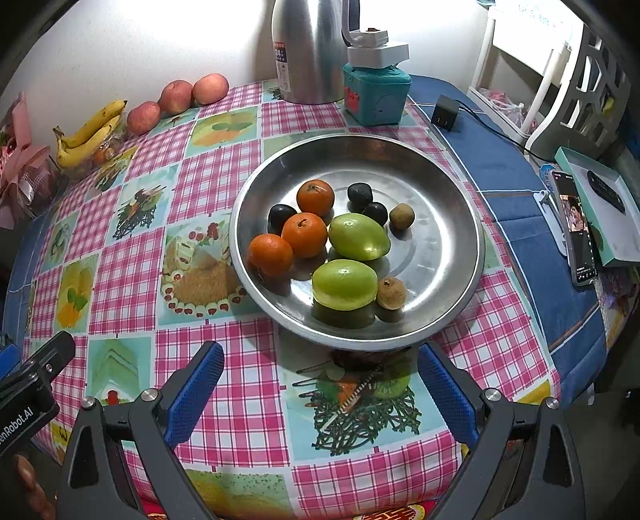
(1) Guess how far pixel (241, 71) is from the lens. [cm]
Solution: 36.1
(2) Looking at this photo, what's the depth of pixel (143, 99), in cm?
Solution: 33.3
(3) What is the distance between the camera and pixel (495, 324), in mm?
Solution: 178
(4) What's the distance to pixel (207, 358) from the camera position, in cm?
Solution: 9.0
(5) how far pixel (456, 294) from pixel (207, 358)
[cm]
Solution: 17.6
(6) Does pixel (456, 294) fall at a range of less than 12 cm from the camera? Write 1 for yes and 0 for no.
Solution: 0
